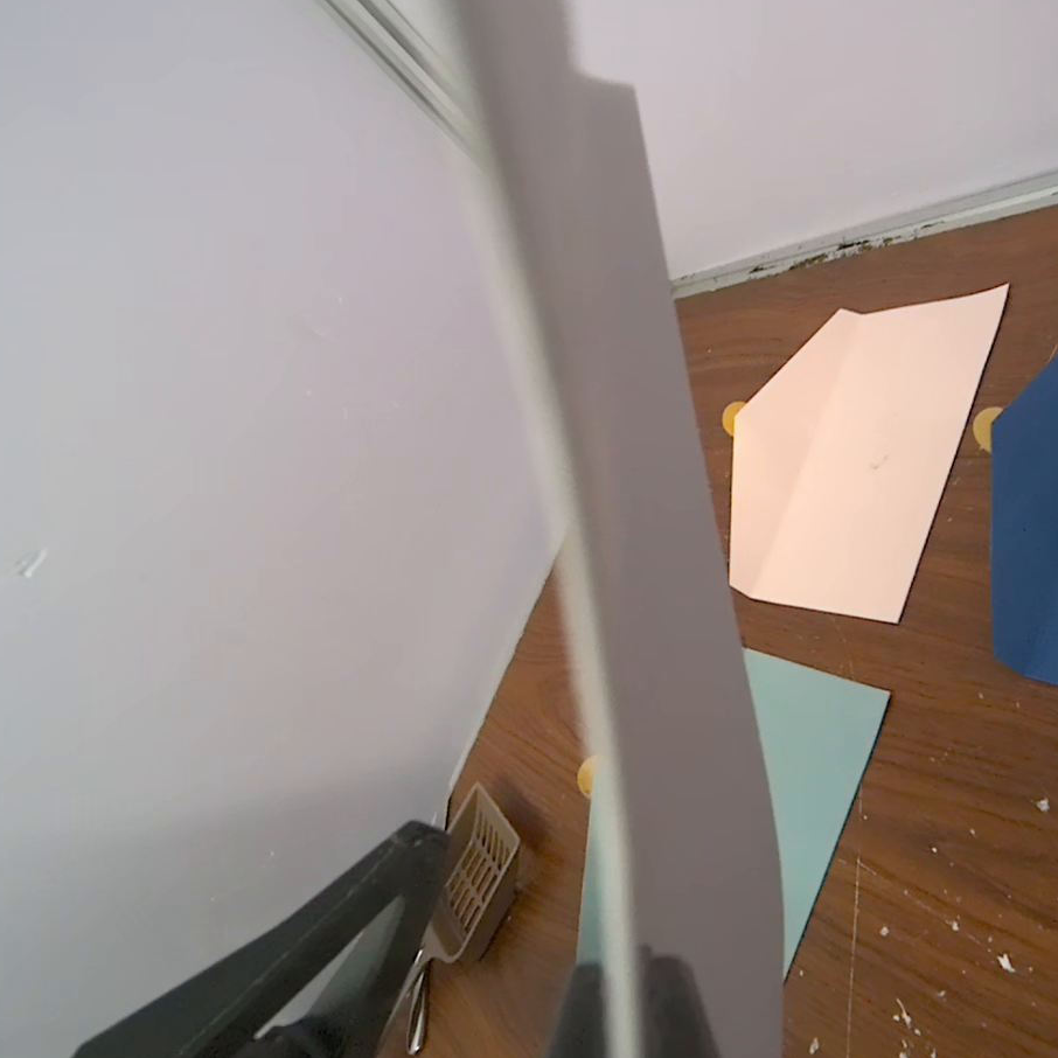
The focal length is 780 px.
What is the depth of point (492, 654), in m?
0.771
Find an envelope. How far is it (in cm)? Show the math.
Pixel: (848, 430)
Endpoints: (791, 605), (887, 310)
Size in the image = sqrt((887 - 791)^2 + (605 - 310)^2) = 310 px
Physical size ≈ 22.4 cm
Distance = focal length * physical size / size in the image = 780 * 22.4 / 310 = 56.4 cm
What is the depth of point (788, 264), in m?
0.697
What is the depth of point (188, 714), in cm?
61.3
